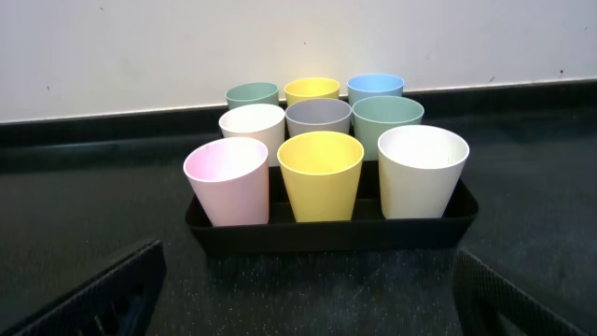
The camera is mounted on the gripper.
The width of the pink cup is three inches.
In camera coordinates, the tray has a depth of eleven inches.
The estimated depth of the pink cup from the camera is ten inches.
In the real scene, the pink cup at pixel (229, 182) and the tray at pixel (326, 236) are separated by four inches, point to point.
